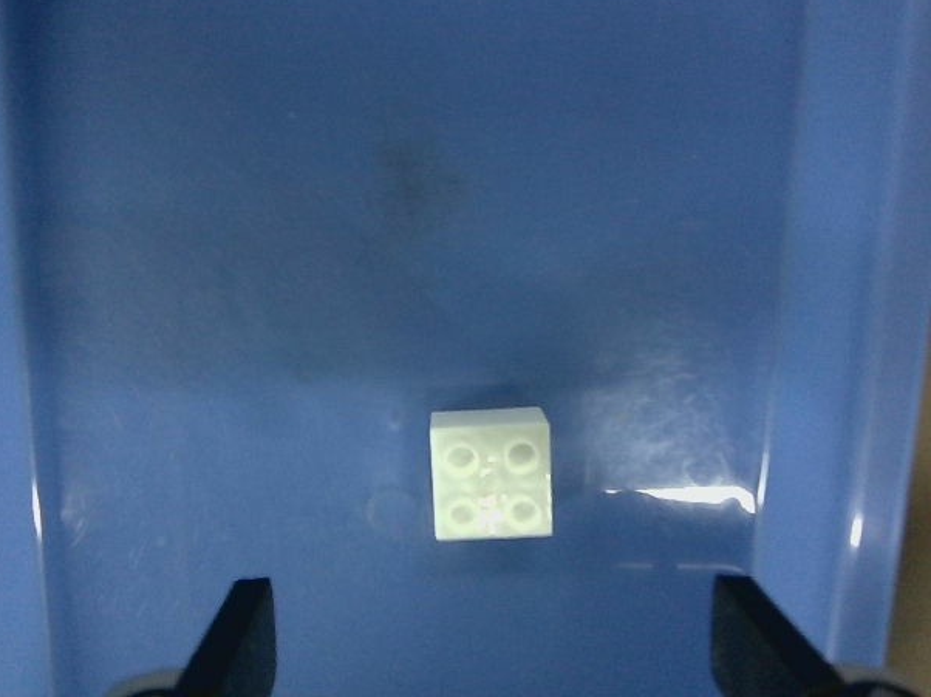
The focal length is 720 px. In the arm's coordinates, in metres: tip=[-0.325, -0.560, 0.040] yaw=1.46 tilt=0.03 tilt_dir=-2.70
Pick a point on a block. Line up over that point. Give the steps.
Block: at (489, 456)
Where the gripper would land: (488, 529)
Offset right in the picture: about 0.001 m
Offset up in the picture: about 0.020 m
Picture right, in the arm's axes = (cos(yaw), sin(yaw)) = (cos(1.46), sin(1.46)) = (0.111, 0.994)
Picture up, in the arm's axes = (-sin(yaw), cos(yaw)) = (-0.994, 0.111)
Move = offset right * picture right + offset up * picture up = 0.001 * (0.111, 0.994) + 0.020 * (-0.994, 0.111) = (-0.020, 0.003) m
Goal = tip + move = (-0.325, -0.560) + (-0.020, 0.003) = (-0.345, -0.557) m
Distance to move = sqrt((-0.020)^2 + 0.003^2) = 0.02022 m
Lined up before moving (within 0.02 m)? 0.02022 >= 0.02, so no
